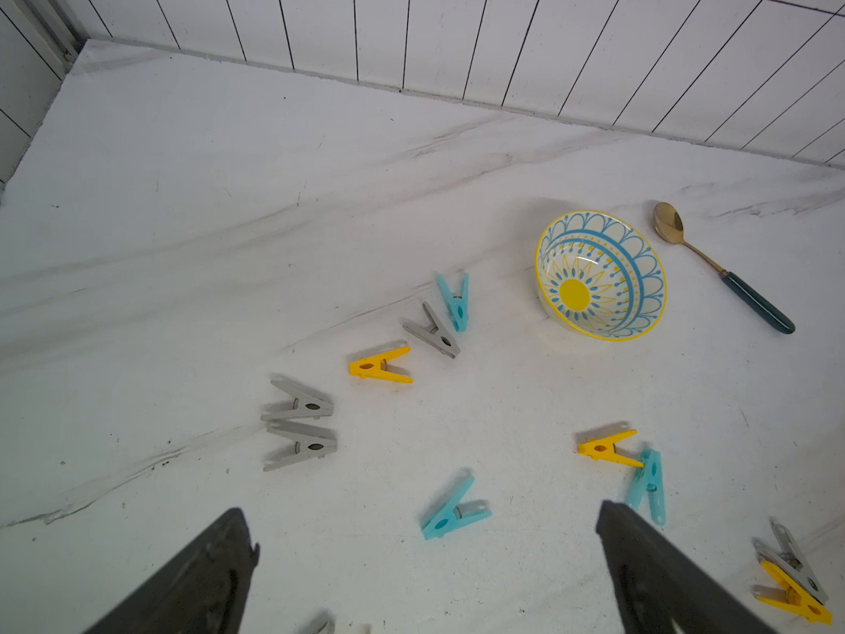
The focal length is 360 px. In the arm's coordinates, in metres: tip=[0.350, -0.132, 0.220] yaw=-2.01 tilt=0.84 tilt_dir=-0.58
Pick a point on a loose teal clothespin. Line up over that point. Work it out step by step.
Loose teal clothespin: at (455, 511)
Going straight down, the gripper lands at: (375, 481)
Gap right in the picture ≈ 0.063 m
Gap up in the picture ≈ -0.021 m
Picture right, in the arm's axes = (cos(yaw), sin(yaw)) = (cos(-2.01), sin(-2.01)) = (-0.425, -0.905)
Picture up, in the arm's axes = (-sin(yaw), cos(yaw)) = (0.905, -0.425)
Move = gap right × picture right + gap up × picture up = 0.063 × (-0.425, -0.905) + (-0.021) × (0.905, -0.425) = (-0.046, -0.048) m
New position = tip + move = (0.350, -0.132) + (-0.046, -0.048) = (0.304, -0.180) m
Length of the move = √((-0.046)² + (-0.048)²) = 0.066 m
Already lined up (within 0.02 m)? 0.066 ≥ 0.02, so no
